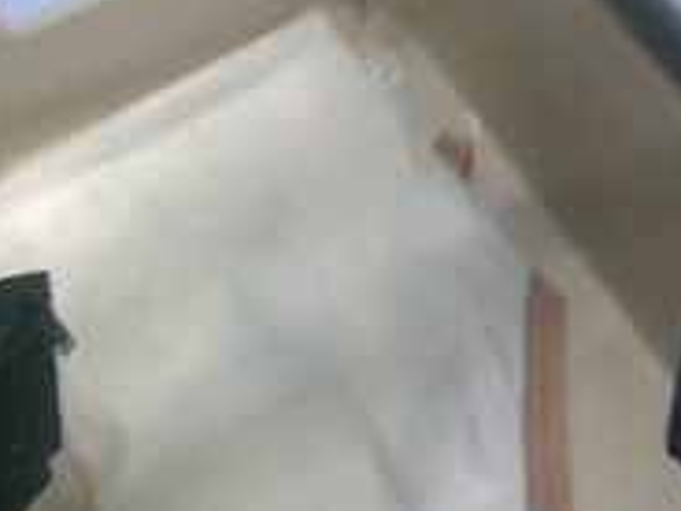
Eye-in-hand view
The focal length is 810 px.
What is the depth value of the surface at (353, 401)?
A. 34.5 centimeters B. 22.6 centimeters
B
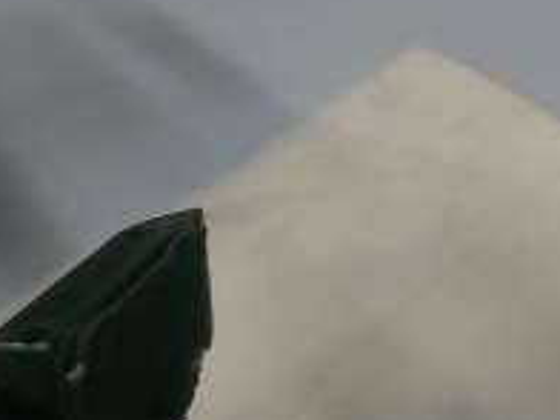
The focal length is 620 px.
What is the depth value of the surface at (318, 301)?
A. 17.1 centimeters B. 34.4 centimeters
A
